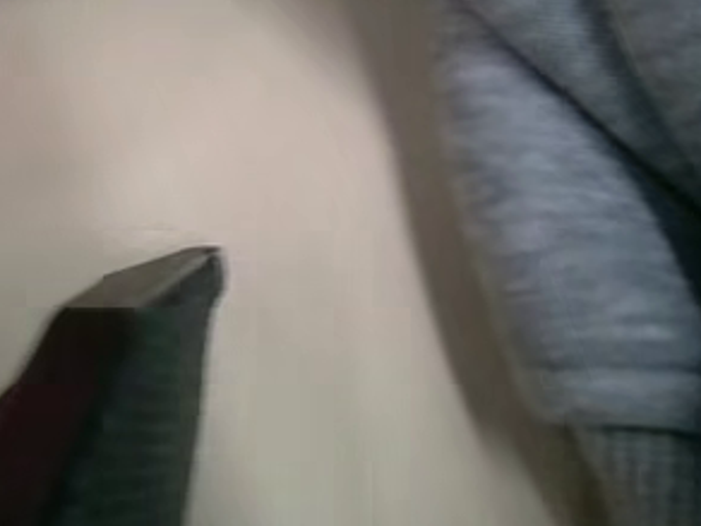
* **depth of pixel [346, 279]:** 10.9cm
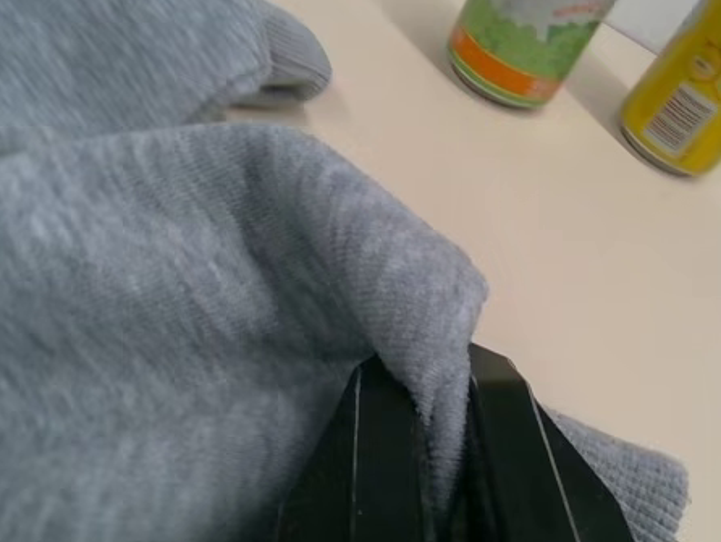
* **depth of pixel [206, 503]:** 7.6cm
